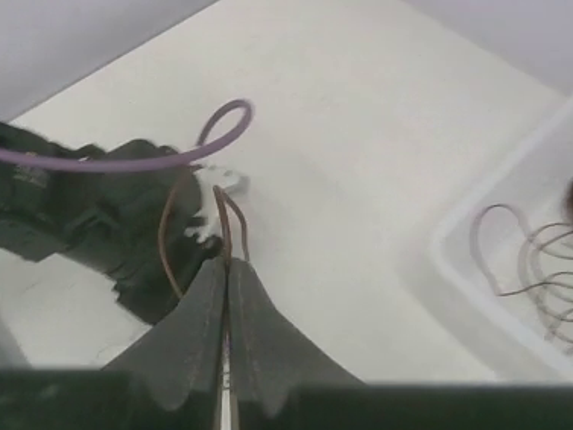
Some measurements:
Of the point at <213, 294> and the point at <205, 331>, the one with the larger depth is the point at <213, 294>.
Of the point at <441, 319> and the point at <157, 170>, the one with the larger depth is the point at <441, 319>.
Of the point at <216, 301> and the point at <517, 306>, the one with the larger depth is the point at <517, 306>.
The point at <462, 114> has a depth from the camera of 76.9 cm.
